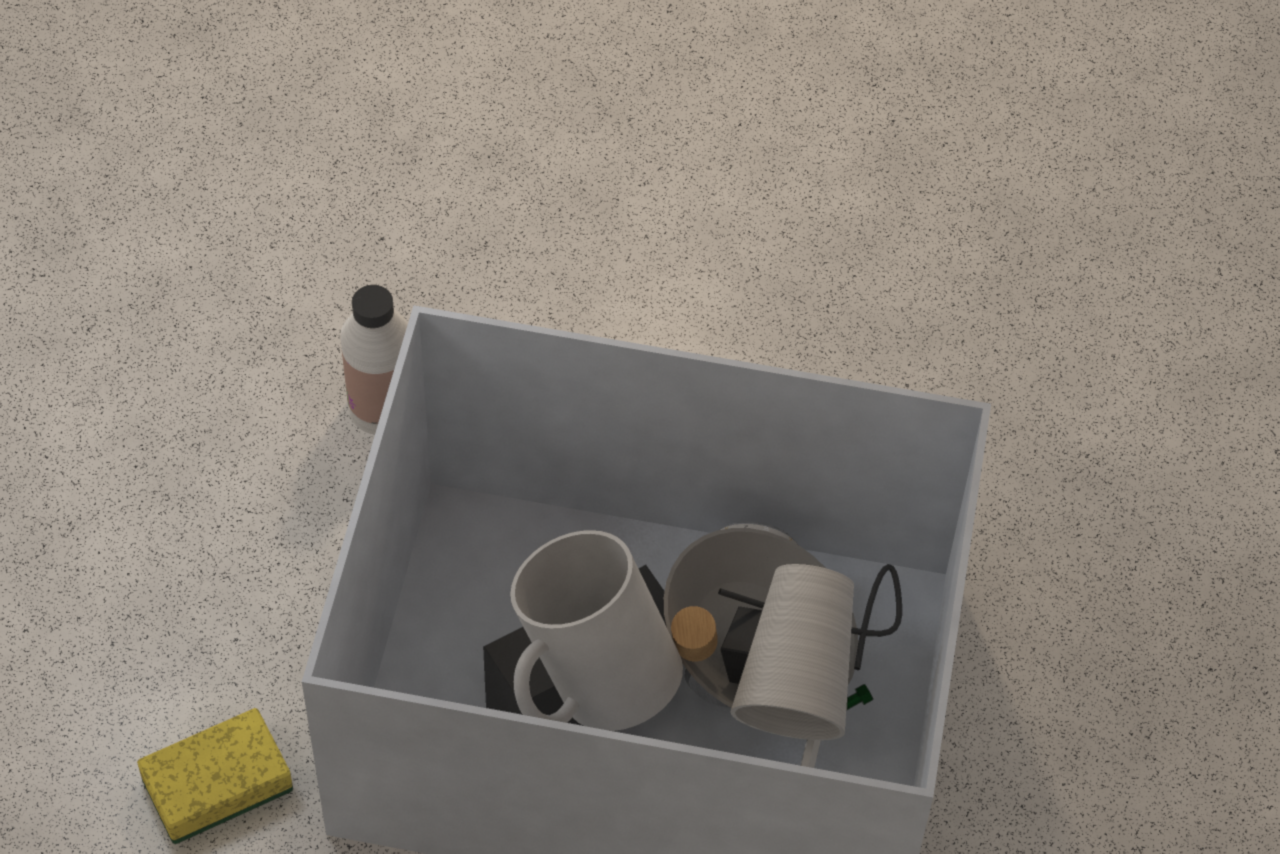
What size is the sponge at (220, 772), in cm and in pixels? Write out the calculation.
Physical span ≈ 9.2 cm
Edge pixels: (153, 803), (277, 747)
Span in the image = √((277 - 153)² + (803 - 747)²) = 136 px
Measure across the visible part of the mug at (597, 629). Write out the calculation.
Physical span ≈ 9.6 cm
Edge pixels: (527, 632), (666, 628)
Span in the image = √((666 - 527)² + (632 - 628)²) = 139 px
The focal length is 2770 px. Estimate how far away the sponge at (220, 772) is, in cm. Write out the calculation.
Distance = focal length × physical span / span in the image = 2770 × 9.2 / 136 = 187.4 cm
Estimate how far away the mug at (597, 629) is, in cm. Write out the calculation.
Distance = focal length × physical span / span in the image = 2770 × 9.6 / 139 = 191.3 cm
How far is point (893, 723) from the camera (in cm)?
197.8
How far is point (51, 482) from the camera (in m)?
2.078
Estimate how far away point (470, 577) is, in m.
2.037
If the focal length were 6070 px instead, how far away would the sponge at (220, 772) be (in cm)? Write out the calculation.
Distance = focal length × physical span / span in the image = 6070 × 9.2 / 136 = 410.6 cm
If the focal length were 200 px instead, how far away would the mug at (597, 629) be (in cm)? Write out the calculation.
Distance = focal length × physical span / span in the image = 200 × 9.6 / 139 = 13.8 cm
